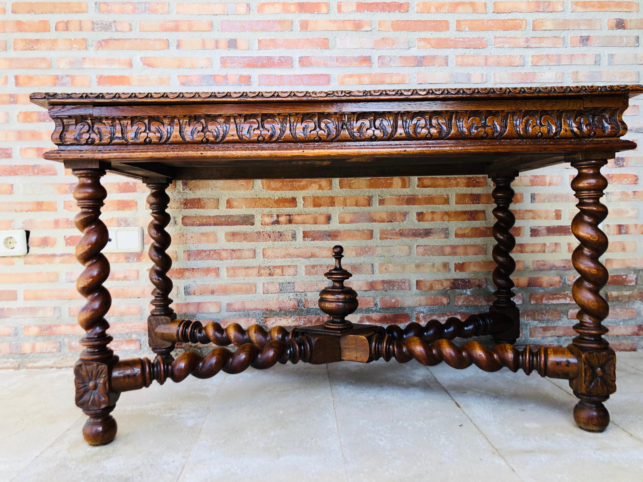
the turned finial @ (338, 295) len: 0.22 metres
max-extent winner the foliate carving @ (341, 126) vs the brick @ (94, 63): the foliate carving
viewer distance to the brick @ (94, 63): 1.61 metres
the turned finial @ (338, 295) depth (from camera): 1.35 metres
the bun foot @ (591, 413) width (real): 0.09 metres
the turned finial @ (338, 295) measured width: 0.10 metres
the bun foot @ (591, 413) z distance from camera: 1.12 metres
